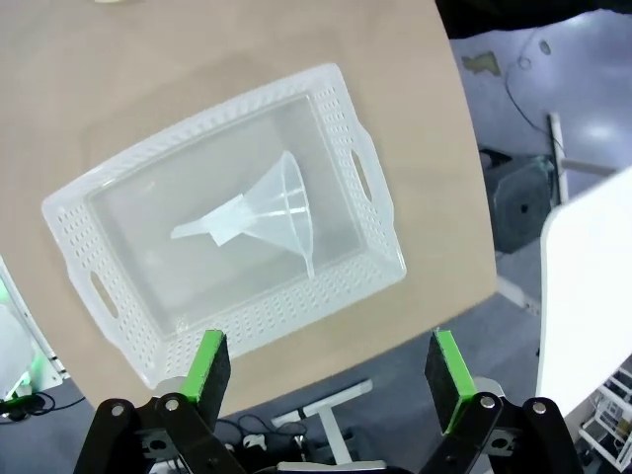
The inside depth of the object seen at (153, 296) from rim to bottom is 7.3 cm.
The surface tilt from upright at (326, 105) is 3°.
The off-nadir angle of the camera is 20°.
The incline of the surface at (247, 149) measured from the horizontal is 0°.
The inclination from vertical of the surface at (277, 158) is 90°.
